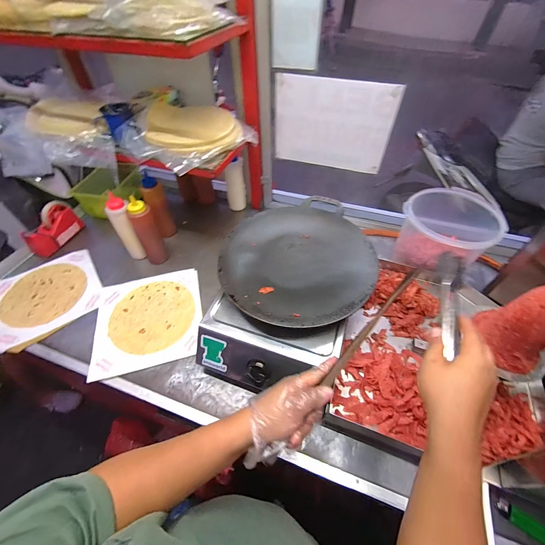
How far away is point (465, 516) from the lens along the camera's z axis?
282 millimetres

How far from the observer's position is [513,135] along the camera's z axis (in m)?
1.438

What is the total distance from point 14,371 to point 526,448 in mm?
2050

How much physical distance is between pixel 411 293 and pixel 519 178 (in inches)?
54.02

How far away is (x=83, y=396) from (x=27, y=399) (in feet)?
0.840

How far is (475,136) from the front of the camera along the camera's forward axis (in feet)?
5.168

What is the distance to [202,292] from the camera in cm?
73.9

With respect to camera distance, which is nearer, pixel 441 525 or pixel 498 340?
pixel 441 525

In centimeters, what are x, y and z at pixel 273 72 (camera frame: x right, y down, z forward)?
(0.1, -49.6, 66.2)

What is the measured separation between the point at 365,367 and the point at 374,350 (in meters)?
0.050

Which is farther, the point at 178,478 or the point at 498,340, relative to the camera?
the point at 498,340

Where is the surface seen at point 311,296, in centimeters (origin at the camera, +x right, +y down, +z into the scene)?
(7.5, 4.7, 51.7)

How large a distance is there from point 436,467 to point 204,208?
0.954 metres

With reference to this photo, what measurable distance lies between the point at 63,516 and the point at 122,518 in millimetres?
59

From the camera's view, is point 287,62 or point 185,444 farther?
point 287,62

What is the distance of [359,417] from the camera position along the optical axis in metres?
0.484

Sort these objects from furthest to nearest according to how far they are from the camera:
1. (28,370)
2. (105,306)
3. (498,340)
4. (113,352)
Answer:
1. (28,370)
2. (105,306)
3. (113,352)
4. (498,340)

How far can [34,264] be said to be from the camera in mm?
829

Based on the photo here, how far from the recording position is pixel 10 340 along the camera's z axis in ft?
2.130

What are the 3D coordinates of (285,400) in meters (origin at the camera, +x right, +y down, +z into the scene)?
(0.017, 0.166, 0.347)

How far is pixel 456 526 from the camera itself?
0.922ft

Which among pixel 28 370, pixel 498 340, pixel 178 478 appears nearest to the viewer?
pixel 178 478

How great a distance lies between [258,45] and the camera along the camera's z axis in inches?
24.65
